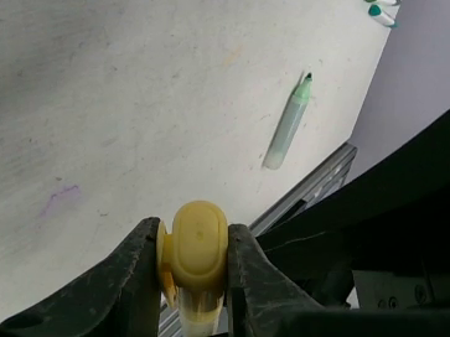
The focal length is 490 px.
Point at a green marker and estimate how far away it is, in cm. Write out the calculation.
Location: (290, 120)
Endpoints: (271, 167), (309, 73)
Size in the image = sqrt((309 - 271)^2 + (167 - 73)^2) = 101 px
Physical size ≈ 10.2 cm
Depth = focal length * physical size / size in the image = 490 * 10.2 / 101 = 49.5 cm
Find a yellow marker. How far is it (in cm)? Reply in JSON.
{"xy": [191, 253], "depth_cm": 11.8}
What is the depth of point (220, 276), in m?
0.120
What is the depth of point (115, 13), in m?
0.231
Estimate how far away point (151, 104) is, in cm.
29.1
